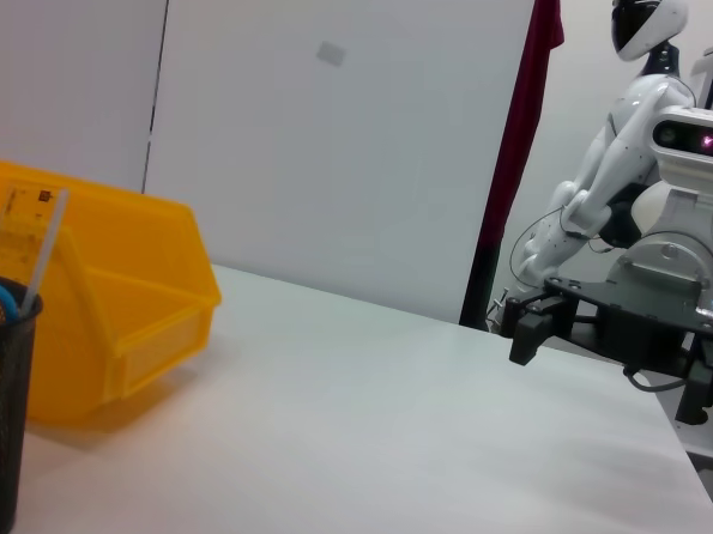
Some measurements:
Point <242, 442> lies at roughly 17.7 inches from the camera.
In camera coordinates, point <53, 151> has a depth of 33.2 inches.
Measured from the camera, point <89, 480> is 14.9 inches away.
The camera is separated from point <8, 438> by 12.0 inches.
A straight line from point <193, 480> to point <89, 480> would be 2.1 inches long.
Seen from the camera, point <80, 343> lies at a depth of 15.6 inches.
